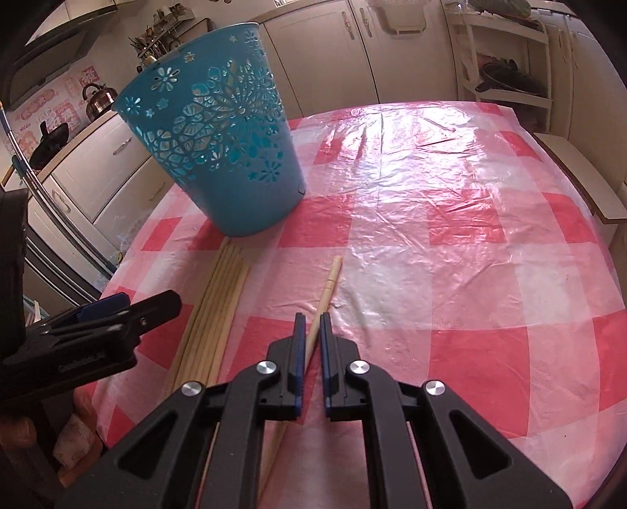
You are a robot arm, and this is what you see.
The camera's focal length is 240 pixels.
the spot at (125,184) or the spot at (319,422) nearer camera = The spot at (319,422)
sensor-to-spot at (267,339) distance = 136mm
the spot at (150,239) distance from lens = 268mm
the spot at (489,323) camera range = 97mm
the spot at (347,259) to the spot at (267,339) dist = 71mm
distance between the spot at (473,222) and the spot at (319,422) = 155mm
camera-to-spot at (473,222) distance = 138mm
